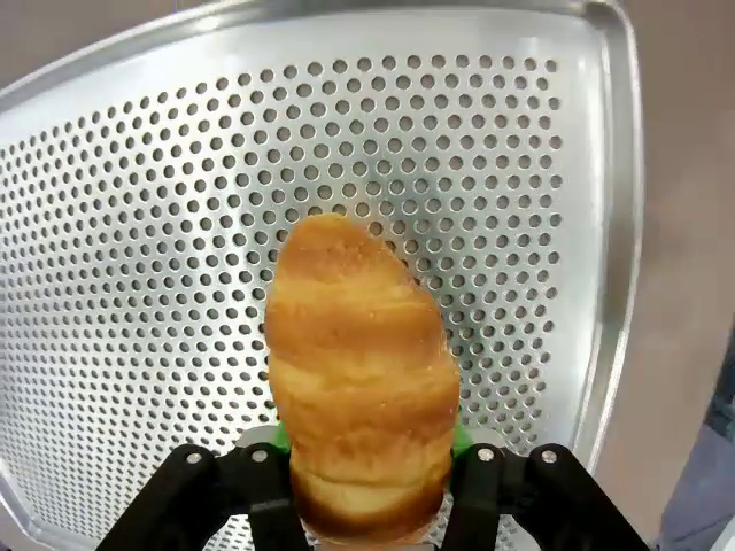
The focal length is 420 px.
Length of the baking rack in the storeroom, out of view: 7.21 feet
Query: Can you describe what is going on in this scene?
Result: A black gripper with green on its fingers is at a golden-brown, ridged pastry that looks like a croissant. Behind the pastry is a silver metal tray covered in small round holes, with a raised rim. The tray rests on a plain brownish surface.
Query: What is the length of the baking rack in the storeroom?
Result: The baking rack in the storeroom is 7.21 feet long.
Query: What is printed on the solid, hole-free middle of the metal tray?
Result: The middle of the tray isn't solid; it is full of small round holes.
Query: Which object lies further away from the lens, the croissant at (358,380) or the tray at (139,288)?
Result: tray
